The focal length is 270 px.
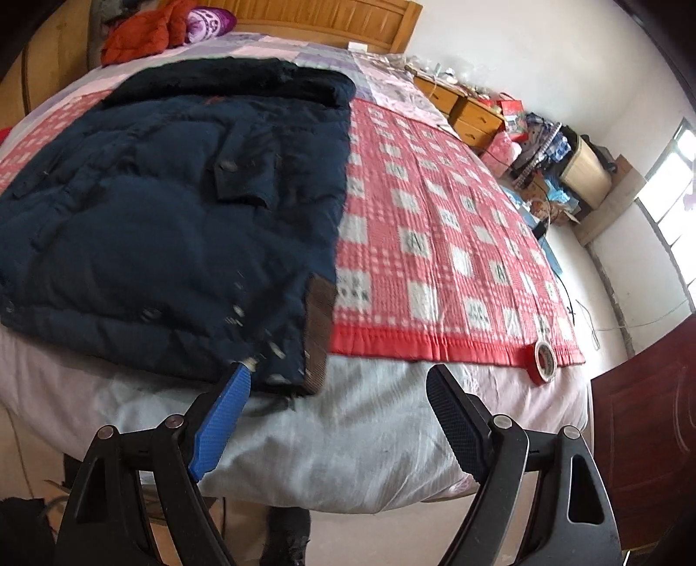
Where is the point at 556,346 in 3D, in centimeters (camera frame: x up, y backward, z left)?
(-8.7, -32.2, -34.7)

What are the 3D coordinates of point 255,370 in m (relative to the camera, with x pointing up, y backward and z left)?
(-0.052, -0.169, 0.056)

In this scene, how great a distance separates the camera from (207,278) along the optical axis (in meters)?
0.188

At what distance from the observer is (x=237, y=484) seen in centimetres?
14.5

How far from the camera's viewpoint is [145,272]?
0.167 meters

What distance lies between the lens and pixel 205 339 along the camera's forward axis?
16.7cm

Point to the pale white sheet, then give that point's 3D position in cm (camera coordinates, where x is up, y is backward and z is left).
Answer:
[348,418], at (-9.5, -18.9, -0.6)

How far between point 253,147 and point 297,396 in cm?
28.8

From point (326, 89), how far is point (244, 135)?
0.238 meters

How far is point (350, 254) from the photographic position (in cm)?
27.8

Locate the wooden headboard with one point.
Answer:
[330, 17]

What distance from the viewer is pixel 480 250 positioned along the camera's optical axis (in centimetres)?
36.5

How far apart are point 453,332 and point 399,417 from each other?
11.2cm

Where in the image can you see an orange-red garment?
(144, 34)

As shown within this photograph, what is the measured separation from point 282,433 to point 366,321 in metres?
0.122

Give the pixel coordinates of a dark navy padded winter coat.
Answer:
(165, 227)

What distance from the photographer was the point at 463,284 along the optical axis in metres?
0.308

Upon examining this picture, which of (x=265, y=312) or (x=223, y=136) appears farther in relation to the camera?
(x=223, y=136)

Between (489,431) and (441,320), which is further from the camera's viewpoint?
(441,320)

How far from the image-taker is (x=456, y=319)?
0.902 ft

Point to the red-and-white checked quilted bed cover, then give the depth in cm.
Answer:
(440, 243), 33.5 cm

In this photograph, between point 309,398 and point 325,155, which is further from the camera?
point 325,155
